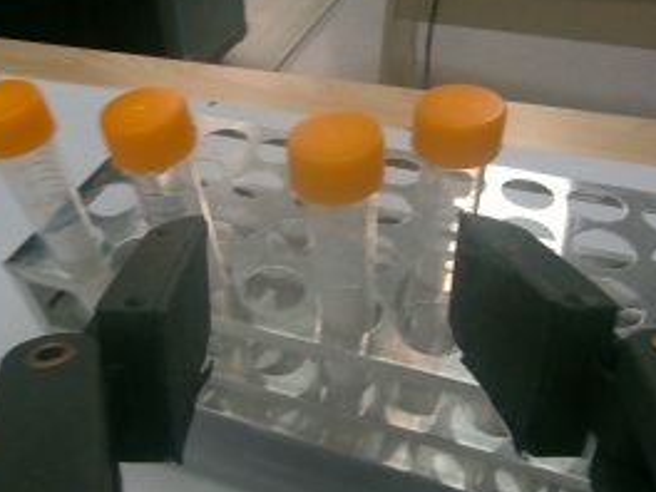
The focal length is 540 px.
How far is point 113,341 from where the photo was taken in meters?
0.073

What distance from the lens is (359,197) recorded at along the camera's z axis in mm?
116

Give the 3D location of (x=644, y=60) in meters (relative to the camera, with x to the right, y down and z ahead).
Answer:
(1.131, -0.662, 2.028)

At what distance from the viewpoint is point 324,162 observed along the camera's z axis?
11.0cm

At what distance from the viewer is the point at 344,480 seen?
7.45 inches

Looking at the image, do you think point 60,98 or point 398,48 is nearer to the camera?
point 60,98

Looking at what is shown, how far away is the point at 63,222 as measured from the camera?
155 mm

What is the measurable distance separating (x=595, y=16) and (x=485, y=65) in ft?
2.325

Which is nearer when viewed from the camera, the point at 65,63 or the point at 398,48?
the point at 65,63

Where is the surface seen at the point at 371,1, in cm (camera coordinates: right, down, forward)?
(19.5, -112.5, 253.7)

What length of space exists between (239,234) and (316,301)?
43 millimetres

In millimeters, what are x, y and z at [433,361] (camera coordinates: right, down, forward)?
(27, 30, 142)

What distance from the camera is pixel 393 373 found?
144 mm

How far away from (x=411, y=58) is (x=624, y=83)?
33.58 inches

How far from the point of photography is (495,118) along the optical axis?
123mm

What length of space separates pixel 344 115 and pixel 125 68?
16.49 inches

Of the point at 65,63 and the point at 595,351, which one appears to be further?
the point at 65,63

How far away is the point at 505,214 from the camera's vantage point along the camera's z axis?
0.612 feet

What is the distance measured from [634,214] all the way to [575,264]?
1.45 inches

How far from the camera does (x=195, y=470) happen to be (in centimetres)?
19.0

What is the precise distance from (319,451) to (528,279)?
136 millimetres

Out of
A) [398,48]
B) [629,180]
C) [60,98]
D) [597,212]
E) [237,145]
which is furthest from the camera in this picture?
[398,48]

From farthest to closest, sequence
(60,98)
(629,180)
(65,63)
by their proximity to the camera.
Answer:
1. (65,63)
2. (60,98)
3. (629,180)
